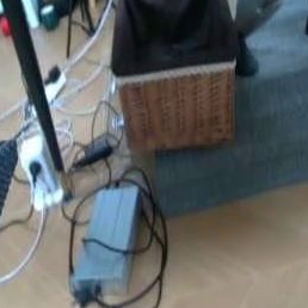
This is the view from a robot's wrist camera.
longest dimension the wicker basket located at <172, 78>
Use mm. close to 303 millimetres
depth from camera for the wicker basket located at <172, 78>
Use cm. Estimated at 101.9 centimetres.
